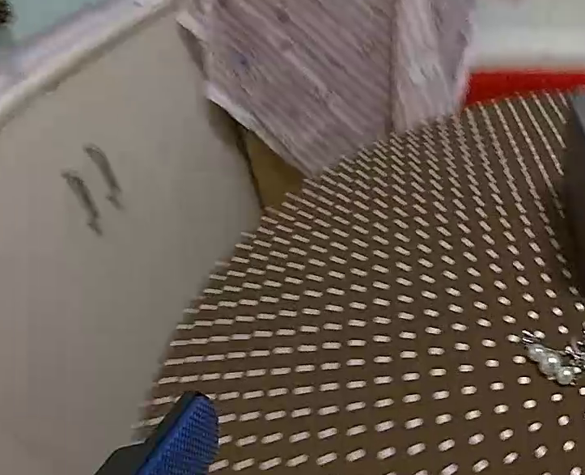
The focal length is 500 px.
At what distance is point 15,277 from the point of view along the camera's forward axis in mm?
598

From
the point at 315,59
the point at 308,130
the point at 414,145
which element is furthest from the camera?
the point at 308,130

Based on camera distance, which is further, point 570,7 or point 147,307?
point 570,7

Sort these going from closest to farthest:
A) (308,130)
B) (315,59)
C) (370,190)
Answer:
1. (370,190)
2. (315,59)
3. (308,130)

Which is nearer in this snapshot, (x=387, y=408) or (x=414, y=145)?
(x=387, y=408)

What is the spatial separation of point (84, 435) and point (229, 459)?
62.2cm

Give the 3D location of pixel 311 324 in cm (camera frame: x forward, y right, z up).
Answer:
(24.0, 0.8, -4.1)

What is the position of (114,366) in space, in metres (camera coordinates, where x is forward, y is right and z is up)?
(0.781, -0.306, -0.206)

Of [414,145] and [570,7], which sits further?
[570,7]

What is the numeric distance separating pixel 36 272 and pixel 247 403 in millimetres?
544

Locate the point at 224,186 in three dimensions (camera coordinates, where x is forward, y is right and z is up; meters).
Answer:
(1.158, -0.161, 0.117)

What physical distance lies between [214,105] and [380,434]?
1004 mm

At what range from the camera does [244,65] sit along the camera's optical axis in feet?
3.442

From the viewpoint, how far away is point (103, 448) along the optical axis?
0.730 metres

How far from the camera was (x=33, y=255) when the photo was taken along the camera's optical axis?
2.076 ft

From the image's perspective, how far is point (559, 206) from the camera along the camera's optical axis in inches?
10.24

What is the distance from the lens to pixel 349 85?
3.243 ft

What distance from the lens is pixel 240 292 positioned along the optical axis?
0.886ft

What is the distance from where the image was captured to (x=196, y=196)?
41.09 inches

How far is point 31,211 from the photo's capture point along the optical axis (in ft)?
2.061

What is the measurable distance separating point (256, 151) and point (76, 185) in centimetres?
56.3

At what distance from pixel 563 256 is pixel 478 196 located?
70 mm

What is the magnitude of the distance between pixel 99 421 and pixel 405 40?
2.783 feet
